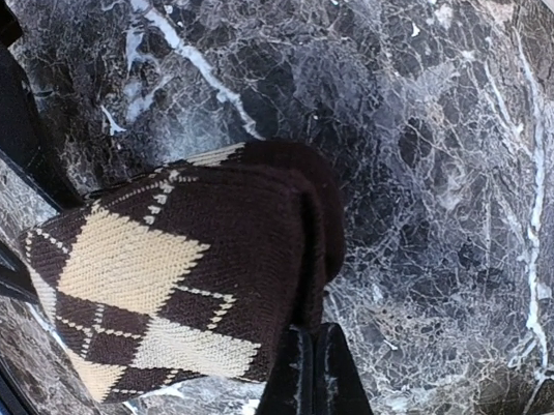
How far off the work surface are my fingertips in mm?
I'd estimate 71 millimeters.
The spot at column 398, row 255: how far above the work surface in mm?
It's 0 millimeters up.
